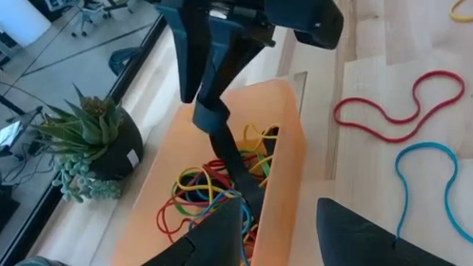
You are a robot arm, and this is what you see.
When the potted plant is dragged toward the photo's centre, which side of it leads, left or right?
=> right
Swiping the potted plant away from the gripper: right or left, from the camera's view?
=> left
